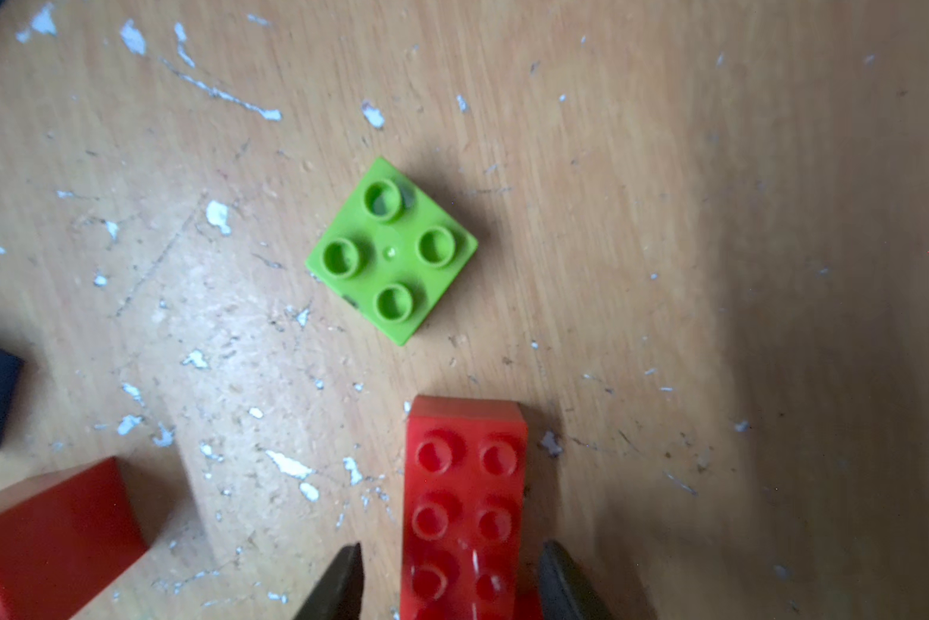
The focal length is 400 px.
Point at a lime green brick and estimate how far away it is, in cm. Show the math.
Position in the image: (391, 253)
Edge pixels: (340, 209), (442, 294)
Apparent size = sqrt((442 - 340)^2 + (294 - 209)^2) = 133 px
Physical size: about 3.0 cm
Distance = focal length * physical size / apparent size = 400 * 3.0 / 133 = 9.0 cm
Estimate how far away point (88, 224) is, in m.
0.115
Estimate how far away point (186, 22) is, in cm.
10.7
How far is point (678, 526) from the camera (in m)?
0.122
